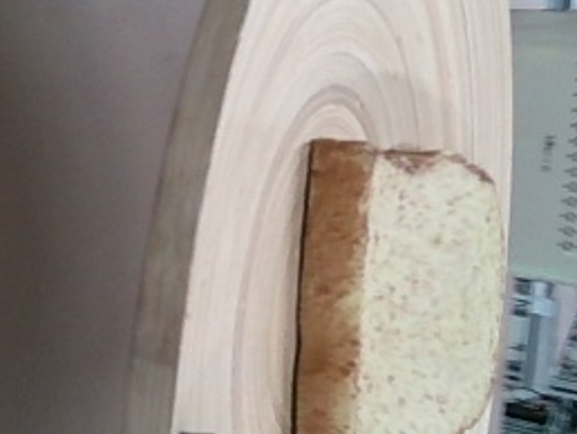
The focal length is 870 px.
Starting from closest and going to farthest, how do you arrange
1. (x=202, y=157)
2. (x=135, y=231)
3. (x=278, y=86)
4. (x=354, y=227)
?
(x=202, y=157)
(x=278, y=86)
(x=354, y=227)
(x=135, y=231)

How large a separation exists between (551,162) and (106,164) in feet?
1.62

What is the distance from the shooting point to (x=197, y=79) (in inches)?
5.45

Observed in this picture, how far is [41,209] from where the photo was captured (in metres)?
0.34

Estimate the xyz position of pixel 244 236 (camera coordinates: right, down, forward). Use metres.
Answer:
(-0.011, 0.005, 0.212)

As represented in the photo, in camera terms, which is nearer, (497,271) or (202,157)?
(202,157)

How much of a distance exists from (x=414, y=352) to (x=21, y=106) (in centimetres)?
16.7

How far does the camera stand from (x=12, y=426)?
338mm

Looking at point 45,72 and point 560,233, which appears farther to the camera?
point 560,233

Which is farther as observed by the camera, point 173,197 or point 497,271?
point 497,271

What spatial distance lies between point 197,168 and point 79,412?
27.5 centimetres

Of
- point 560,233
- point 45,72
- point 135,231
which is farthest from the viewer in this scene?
point 560,233

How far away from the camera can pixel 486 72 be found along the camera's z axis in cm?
32.9

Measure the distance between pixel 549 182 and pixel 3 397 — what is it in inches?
22.05

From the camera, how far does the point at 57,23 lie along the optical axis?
0.33 meters

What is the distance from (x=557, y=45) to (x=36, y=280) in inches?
21.58

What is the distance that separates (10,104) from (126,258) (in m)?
0.11

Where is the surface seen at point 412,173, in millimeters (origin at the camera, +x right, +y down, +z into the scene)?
(37, -13, 265)

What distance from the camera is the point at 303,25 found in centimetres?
21.7

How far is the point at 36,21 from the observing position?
319 mm

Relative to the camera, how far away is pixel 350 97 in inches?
9.96

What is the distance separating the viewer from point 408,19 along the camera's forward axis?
10.76 inches

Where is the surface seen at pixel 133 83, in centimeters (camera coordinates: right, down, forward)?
(-7.0, -6.0, 38.3)
